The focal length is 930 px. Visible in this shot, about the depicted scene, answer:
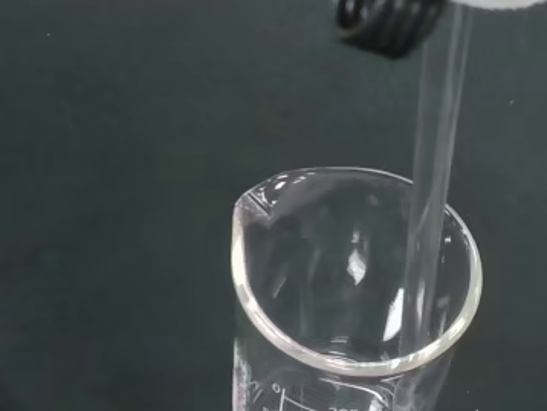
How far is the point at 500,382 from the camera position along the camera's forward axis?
1.105ft

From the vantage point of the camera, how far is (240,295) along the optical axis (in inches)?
9.53

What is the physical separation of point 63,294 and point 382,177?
0.14m

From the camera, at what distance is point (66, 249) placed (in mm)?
368

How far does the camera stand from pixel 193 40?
17.83 inches

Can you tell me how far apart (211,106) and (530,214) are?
0.15m

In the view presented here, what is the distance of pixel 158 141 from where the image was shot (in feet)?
1.34

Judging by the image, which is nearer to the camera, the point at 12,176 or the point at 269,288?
the point at 269,288

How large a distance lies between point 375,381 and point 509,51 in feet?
0.90

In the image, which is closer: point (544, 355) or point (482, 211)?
point (544, 355)

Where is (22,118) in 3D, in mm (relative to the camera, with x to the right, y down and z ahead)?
(-107, -37, 413)

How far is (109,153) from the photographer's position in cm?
40.2

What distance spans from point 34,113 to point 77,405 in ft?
0.48

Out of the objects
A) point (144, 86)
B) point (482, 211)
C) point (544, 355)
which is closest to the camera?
point (544, 355)

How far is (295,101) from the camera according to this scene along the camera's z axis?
1.407 ft

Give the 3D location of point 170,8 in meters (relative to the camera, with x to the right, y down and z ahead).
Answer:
(-0.050, -0.097, 0.467)

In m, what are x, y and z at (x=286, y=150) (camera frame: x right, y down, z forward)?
(0.006, -0.024, 0.409)

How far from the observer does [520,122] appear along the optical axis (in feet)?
1.40

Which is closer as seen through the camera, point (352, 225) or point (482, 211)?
point (352, 225)

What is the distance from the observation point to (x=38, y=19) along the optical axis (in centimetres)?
45.7

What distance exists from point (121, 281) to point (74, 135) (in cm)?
8.1

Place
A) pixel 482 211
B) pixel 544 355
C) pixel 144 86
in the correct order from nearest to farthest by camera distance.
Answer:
pixel 544 355, pixel 482 211, pixel 144 86

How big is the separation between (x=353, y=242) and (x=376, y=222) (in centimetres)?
1.1
